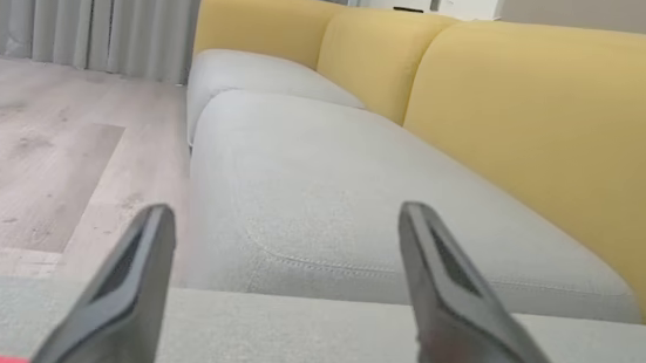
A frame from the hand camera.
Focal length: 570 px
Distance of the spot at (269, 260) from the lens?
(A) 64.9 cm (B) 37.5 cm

(A) 64.9 cm

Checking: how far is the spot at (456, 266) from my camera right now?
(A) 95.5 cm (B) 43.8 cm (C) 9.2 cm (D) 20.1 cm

(C) 9.2 cm

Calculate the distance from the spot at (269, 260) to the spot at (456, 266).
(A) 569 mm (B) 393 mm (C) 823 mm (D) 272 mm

(A) 569 mm

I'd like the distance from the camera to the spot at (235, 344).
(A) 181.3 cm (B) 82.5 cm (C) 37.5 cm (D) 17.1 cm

(C) 37.5 cm

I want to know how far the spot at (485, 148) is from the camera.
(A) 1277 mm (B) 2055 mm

(A) 1277 mm

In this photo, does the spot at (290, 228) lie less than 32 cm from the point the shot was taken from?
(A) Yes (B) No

(B) No

